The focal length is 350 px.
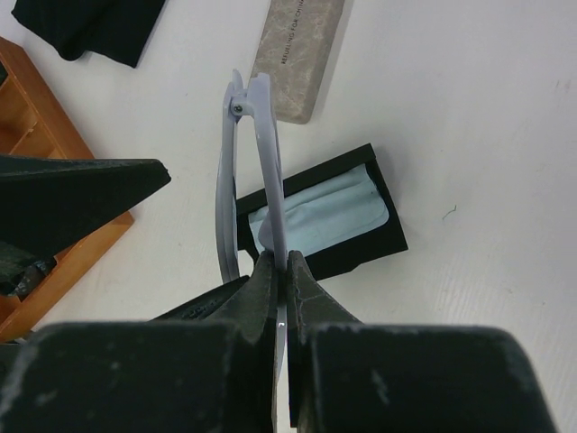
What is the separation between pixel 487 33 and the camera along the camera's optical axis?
31.8 cm

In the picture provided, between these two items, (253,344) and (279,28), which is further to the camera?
(279,28)

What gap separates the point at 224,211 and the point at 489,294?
28.0 centimetres

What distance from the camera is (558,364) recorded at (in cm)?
29.0

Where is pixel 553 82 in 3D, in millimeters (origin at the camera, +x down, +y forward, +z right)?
(-116, 300, 228)

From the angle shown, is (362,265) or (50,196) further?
(362,265)

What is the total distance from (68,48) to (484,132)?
0.51m

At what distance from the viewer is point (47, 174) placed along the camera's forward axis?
110 mm

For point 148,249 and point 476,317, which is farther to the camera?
point 148,249

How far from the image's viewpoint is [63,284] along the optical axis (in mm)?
447

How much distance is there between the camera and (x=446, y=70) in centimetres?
32.8

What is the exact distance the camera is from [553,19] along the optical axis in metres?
0.30

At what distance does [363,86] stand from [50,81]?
1.465 ft

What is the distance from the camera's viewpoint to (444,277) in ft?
1.05

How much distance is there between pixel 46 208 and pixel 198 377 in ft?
0.38

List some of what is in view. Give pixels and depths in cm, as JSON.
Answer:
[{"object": "pale sunglasses", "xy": [270, 171], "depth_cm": 9.7}]

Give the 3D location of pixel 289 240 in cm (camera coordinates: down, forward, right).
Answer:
(2.3, 36.1, 0.1)

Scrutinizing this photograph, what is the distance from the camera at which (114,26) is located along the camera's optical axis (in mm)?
450
